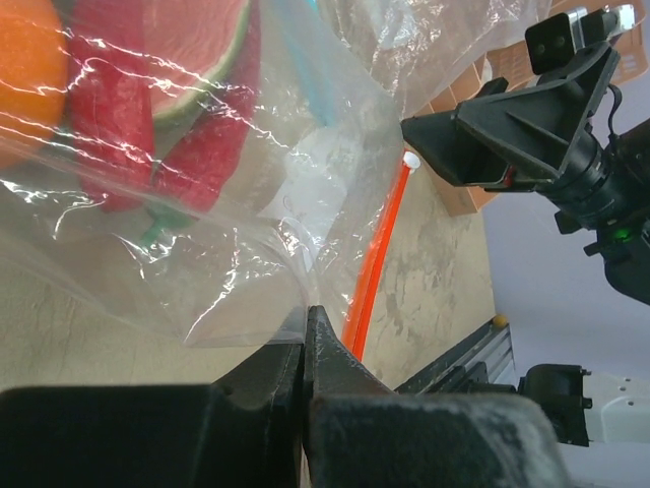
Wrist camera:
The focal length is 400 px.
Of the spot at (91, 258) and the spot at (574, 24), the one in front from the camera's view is the spot at (91, 258).
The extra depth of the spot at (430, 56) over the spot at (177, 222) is 0.177 metres.
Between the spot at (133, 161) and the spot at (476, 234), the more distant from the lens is the spot at (476, 234).
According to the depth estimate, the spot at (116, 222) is 0.189 metres from the camera.
